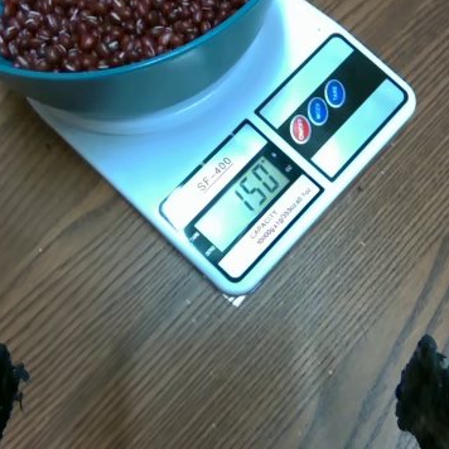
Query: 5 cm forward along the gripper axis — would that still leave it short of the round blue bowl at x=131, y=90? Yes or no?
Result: yes
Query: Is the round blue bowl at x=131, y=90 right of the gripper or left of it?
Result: Hmm, left.
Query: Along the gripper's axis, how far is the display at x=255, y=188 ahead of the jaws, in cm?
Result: The display at x=255, y=188 is 12.8 cm ahead.
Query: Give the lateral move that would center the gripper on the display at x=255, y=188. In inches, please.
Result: It's 0.8 in right.
